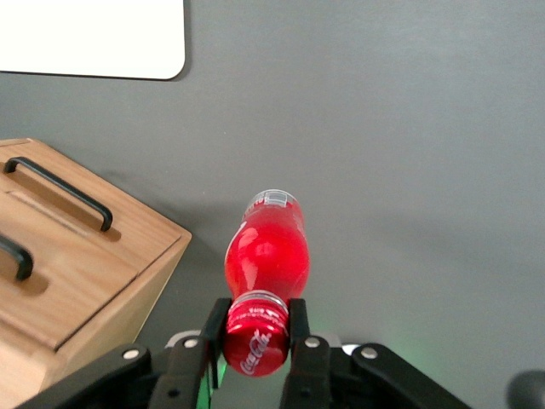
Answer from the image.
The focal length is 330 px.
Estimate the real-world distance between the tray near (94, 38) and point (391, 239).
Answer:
587 millimetres
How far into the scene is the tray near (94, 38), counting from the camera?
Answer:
515 millimetres
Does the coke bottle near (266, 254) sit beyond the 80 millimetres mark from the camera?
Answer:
yep
